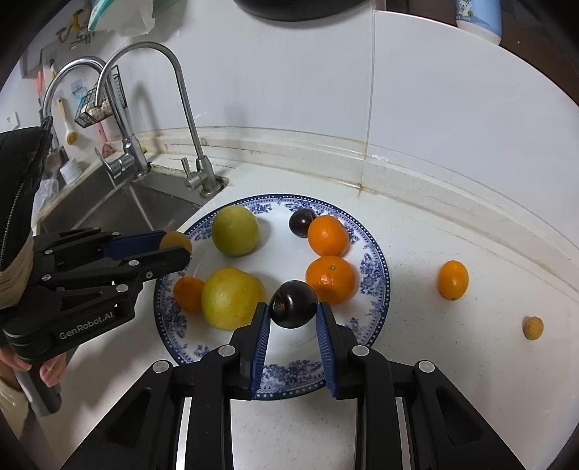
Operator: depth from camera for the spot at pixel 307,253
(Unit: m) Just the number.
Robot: 0.215
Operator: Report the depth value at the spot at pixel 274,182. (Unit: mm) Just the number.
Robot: 313
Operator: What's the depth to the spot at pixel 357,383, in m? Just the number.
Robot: 0.064
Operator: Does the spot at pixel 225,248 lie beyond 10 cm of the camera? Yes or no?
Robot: Yes.
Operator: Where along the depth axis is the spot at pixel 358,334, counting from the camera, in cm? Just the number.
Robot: 15.2
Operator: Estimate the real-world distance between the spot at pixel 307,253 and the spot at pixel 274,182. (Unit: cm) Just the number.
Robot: 14.6
